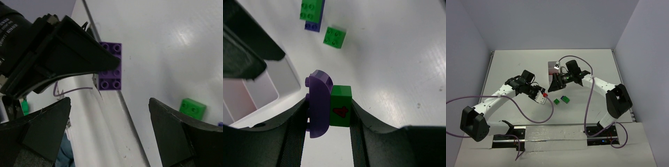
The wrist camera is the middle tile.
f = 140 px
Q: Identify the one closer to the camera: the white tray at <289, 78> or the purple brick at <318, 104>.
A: The purple brick sits closer.
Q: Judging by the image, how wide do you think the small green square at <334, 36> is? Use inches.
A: roughly 1.4 in
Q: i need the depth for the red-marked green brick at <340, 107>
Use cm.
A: It's about 12.5 cm away.
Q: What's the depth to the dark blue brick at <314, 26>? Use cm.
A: Depth: 26.7 cm.
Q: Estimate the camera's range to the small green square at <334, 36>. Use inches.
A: Estimated at 9.7 in.
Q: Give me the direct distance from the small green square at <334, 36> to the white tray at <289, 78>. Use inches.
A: My estimate is 5.5 in.
